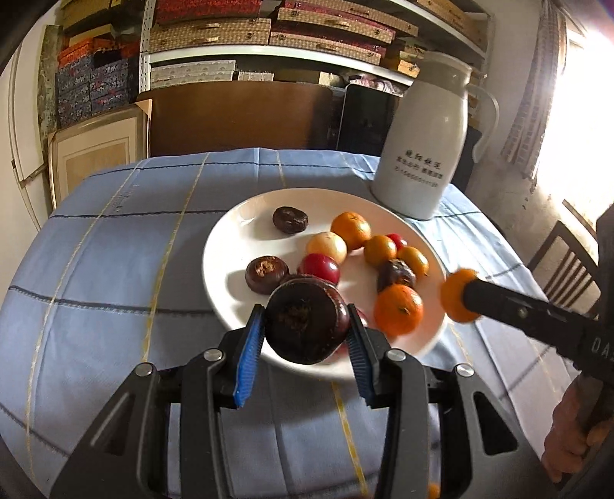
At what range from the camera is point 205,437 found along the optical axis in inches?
1.66

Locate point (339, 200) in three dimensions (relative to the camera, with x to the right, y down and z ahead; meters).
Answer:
(0.051, -0.075, 0.326)

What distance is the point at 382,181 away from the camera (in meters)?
0.393

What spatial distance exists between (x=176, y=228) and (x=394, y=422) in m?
0.308

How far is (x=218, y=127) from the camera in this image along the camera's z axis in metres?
0.886

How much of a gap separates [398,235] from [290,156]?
1.068 feet

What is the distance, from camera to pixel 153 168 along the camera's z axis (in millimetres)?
395

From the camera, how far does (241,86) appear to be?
0.807 m

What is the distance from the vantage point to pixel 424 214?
1.248ft

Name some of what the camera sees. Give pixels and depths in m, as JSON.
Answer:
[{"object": "jug", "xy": [422, 154], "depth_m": 0.314}, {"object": "dark round fruit", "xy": [307, 321], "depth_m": 0.107}, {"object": "white plate", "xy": [238, 230], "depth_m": 0.260}]

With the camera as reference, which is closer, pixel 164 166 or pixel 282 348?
pixel 282 348

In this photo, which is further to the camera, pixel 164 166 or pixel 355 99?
pixel 355 99

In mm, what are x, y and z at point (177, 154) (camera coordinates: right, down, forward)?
(-568, -446, 892)

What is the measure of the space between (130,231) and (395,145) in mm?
425

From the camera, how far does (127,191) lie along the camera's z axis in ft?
1.074

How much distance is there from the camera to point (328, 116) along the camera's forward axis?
3.214 ft

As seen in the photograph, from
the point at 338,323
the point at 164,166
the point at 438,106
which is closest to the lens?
the point at 338,323

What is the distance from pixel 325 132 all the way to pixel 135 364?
1.135m
